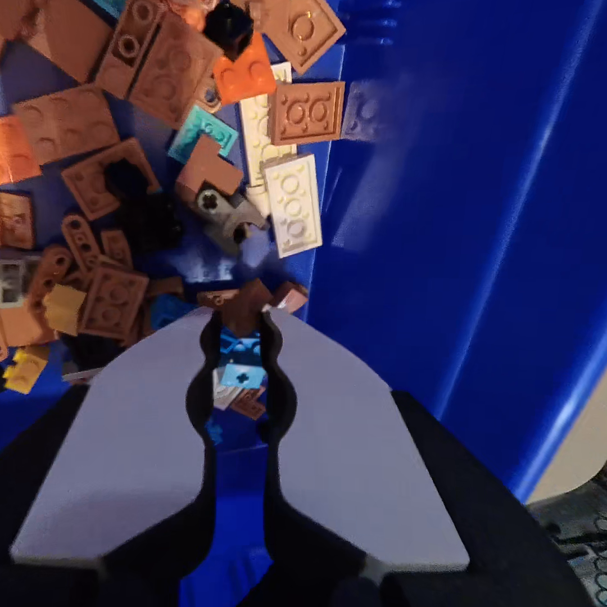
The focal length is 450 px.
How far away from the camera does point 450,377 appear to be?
0.387 ft

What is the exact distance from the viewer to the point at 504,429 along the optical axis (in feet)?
0.345

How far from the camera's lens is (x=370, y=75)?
134 mm

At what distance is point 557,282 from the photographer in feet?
0.302

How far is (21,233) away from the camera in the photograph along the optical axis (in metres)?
0.129

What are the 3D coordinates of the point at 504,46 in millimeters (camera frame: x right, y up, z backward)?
(36, 48, -97)

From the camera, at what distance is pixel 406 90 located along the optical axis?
0.122m

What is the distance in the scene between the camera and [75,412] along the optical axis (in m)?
0.081

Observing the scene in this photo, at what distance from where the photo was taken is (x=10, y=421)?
155 millimetres

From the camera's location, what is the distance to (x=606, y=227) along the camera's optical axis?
84 mm

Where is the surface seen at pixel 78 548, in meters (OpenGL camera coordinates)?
(-0.032, -0.035, -0.057)
